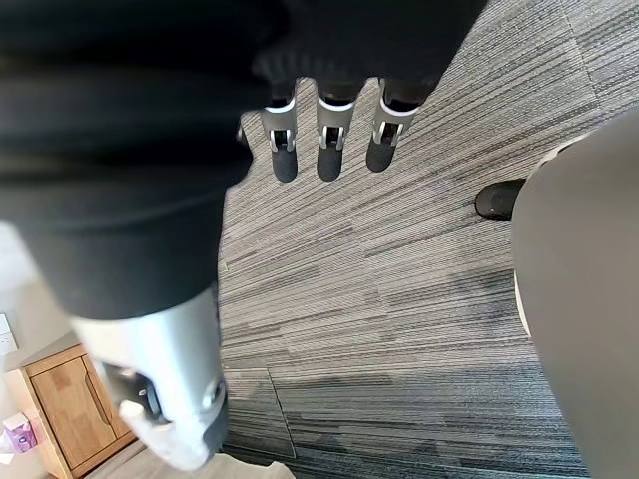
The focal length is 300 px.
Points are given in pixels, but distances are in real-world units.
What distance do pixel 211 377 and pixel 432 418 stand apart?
0.750 meters

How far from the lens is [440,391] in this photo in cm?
64.8

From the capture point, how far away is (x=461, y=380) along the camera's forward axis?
62.0cm

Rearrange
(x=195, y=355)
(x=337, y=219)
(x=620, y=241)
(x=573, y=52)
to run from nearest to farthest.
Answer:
(x=195, y=355) → (x=620, y=241) → (x=573, y=52) → (x=337, y=219)

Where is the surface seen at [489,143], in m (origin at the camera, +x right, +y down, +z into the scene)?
(0.308, -0.187, 0.521)

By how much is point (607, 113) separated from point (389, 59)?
1.939 feet

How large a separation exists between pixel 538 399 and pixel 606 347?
556 millimetres

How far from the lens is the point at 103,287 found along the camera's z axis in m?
0.054

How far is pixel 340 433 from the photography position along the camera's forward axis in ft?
2.700

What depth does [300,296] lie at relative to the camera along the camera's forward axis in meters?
0.807

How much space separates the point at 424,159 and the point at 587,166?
45.1 cm

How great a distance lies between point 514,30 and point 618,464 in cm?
60.3

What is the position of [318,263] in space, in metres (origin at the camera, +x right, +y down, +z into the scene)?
(0.016, 0.032, 0.755)

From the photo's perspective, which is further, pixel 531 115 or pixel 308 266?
pixel 308 266

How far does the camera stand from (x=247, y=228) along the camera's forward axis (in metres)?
0.857

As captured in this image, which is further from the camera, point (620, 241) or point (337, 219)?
point (337, 219)

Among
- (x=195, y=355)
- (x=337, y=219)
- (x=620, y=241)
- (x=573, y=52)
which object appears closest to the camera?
(x=195, y=355)

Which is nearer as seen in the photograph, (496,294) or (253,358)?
(496,294)

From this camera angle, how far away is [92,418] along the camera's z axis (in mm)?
970

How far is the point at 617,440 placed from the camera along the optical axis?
130 mm

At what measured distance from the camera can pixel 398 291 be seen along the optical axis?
2.151ft

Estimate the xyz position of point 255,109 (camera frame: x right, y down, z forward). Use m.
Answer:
(-0.011, -0.027, 0.058)

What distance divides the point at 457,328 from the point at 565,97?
1.421 ft
